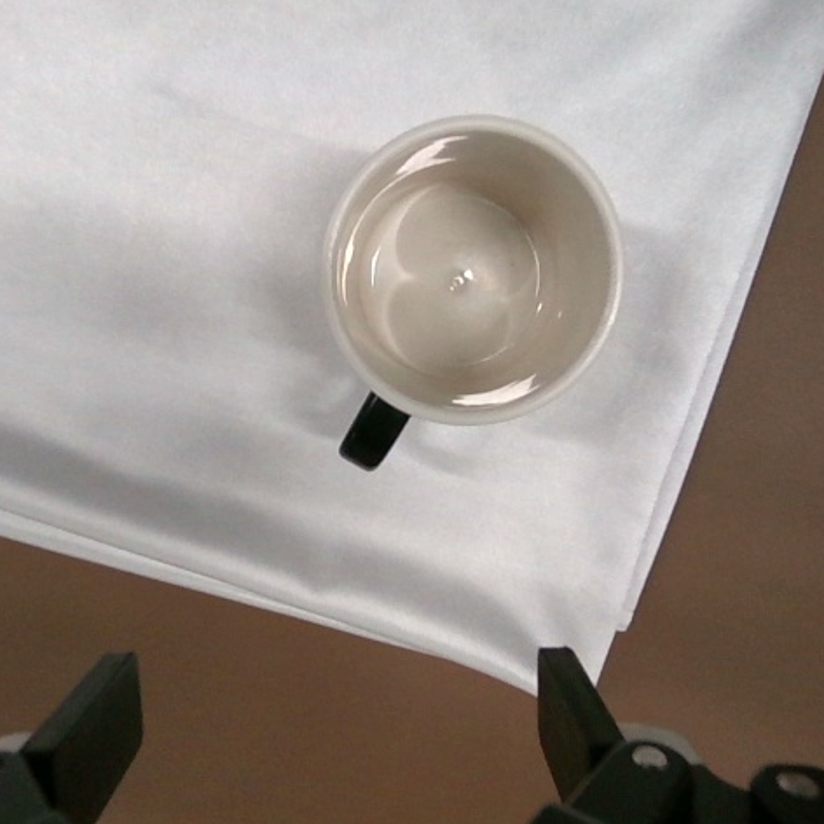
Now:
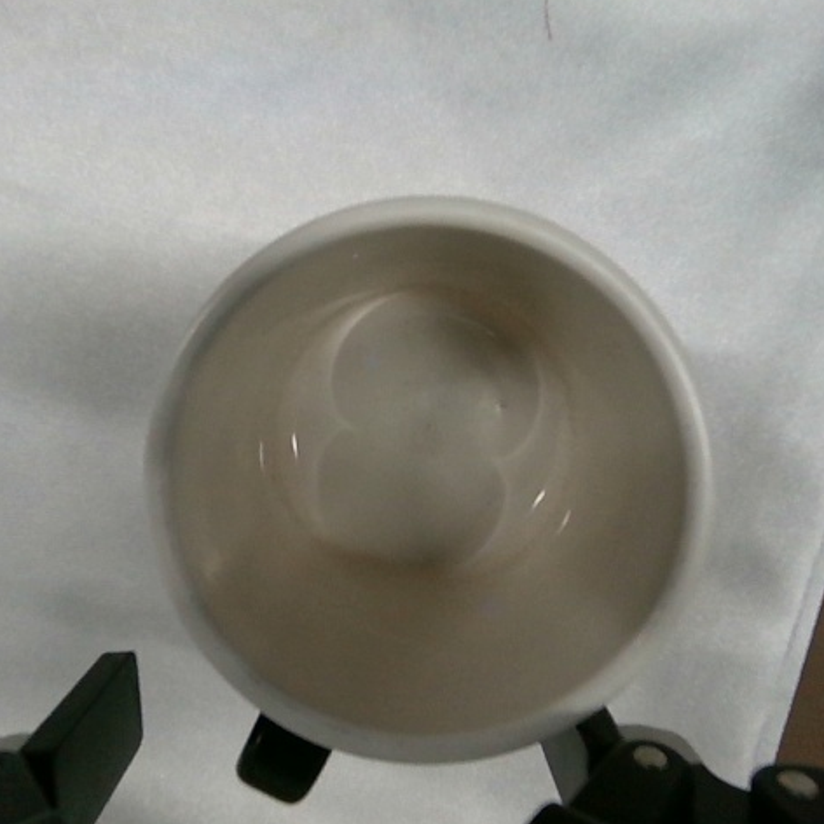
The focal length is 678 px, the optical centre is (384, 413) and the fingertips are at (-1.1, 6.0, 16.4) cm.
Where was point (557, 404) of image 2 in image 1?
[546, 262]
